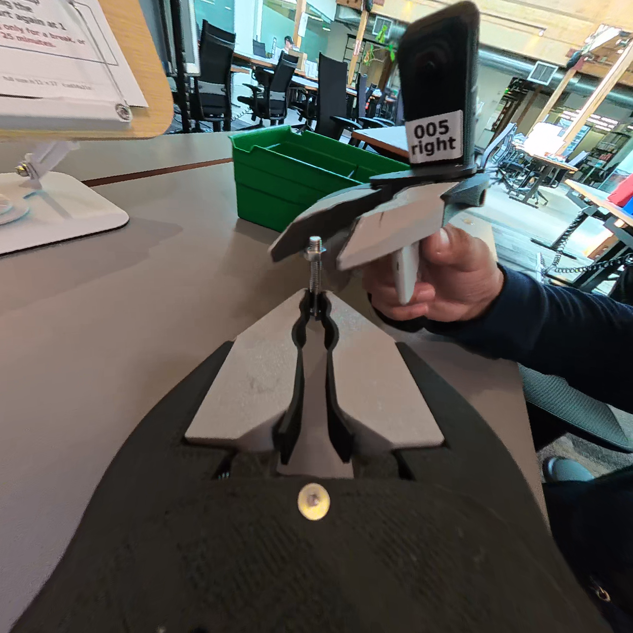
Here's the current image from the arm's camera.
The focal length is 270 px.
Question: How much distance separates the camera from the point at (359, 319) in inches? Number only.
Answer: 4.2

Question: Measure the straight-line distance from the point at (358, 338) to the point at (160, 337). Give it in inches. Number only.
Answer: 7.3

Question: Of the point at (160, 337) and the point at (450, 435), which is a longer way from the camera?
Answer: point at (160, 337)

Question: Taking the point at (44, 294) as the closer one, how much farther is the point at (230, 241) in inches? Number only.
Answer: 4.9

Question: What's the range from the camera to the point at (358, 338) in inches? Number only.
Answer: 3.8

